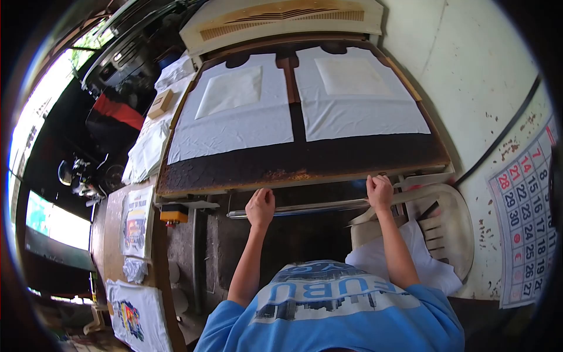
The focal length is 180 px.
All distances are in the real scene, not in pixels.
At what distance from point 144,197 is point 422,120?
1.487 m

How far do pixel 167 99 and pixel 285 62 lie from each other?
1128mm

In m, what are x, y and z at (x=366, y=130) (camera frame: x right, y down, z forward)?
(0.294, -0.205, 0.598)

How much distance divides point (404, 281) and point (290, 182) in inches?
16.80

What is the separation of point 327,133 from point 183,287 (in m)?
1.749

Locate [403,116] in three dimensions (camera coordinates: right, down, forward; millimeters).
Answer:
(493, -296, 605)

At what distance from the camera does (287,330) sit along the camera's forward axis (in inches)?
6.90

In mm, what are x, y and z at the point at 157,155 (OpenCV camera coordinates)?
(-777, -186, 875)

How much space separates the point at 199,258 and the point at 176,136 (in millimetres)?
1138

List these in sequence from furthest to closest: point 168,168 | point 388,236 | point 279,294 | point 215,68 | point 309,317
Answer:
point 215,68 → point 168,168 → point 388,236 → point 279,294 → point 309,317

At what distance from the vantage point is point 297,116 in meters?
0.655

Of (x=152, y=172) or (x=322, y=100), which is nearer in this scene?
(x=322, y=100)

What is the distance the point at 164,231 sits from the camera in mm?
816

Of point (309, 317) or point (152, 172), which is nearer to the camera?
point (309, 317)

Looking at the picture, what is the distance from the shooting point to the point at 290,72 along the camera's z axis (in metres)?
0.774

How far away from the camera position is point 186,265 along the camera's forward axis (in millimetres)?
1416

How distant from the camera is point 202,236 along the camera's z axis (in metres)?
1.496

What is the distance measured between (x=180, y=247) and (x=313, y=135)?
1.638 metres

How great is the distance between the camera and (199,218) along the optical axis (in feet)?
5.000

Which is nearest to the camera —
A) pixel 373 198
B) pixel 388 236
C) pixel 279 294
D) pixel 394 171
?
pixel 279 294

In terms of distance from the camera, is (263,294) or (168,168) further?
(168,168)

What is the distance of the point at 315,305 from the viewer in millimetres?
221

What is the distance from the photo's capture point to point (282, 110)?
67.4 centimetres
